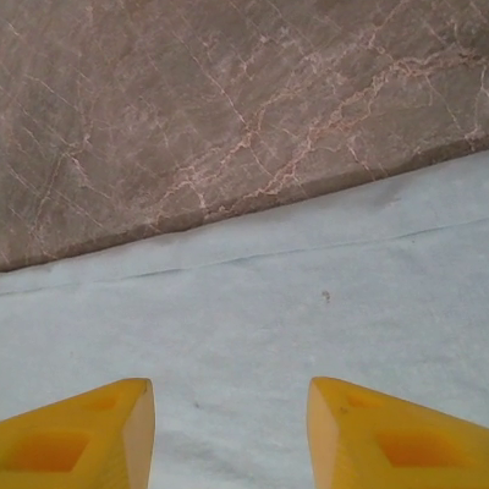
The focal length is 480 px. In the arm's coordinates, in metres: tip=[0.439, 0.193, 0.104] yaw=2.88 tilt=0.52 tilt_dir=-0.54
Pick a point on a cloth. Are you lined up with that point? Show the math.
Cloth: pixel (448, 287)
Going straight down, the gripper lands at: (348, 257)
Error right in the picture ~ 0.032 m
Error up in the picture ~ -0.005 m
Picture right, in the arm's axes = (cos(yaw), sin(yaw)) = (cos(2.88), sin(2.88)) = (-0.966, 0.259)
Picture up, in the arm's axes = (-sin(yaw), cos(yaw)) = (-0.259, -0.966)
Move = error right * picture right + error up * picture up = 0.032 * (-0.966, 0.259) + (-0.005) * (-0.259, -0.966) = (-0.030, 0.013) m
New position = tip + move = (0.439, 0.193) + (-0.030, 0.013) = (0.409, 0.206) m
Distance to move = sqrt((-0.030)**2 + 0.013**2) = 0.033 m
Lined up (within 0.02 m)? 0.033 >= 0.02, so no
